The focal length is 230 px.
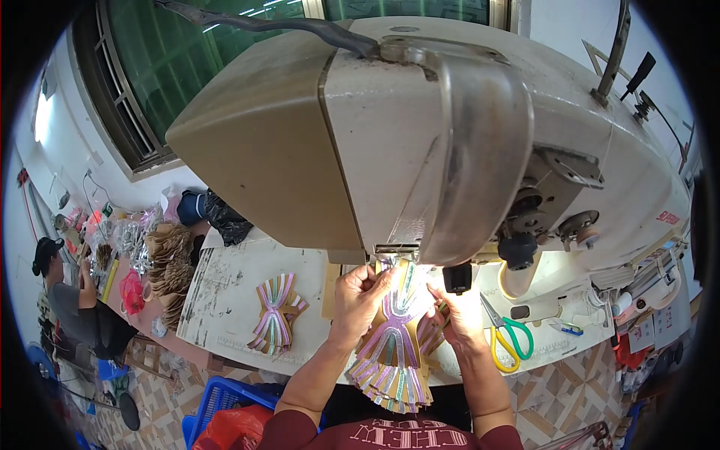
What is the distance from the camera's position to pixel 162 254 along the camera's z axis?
22.16 inches

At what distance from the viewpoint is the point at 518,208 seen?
0.080 m

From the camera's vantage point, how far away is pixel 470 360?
0.253 m

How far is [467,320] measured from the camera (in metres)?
0.241

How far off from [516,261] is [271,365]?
464 millimetres

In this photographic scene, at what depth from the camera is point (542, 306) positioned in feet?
1.209

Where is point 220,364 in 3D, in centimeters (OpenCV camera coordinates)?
(-39.9, 39.2, 49.0)

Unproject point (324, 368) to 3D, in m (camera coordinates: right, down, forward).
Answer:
(-0.045, 0.190, 0.269)

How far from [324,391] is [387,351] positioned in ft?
0.408

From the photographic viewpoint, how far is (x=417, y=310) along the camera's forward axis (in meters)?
0.264

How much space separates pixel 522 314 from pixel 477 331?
0.252 m

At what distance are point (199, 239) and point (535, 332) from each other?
101.4 cm

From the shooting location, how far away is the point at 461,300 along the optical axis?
25.1cm

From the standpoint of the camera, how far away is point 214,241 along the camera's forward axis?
58.0cm

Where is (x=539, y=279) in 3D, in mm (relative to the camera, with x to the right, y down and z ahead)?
(306, 85, 292)

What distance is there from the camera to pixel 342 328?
0.840 feet

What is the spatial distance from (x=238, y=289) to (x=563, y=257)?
0.651m
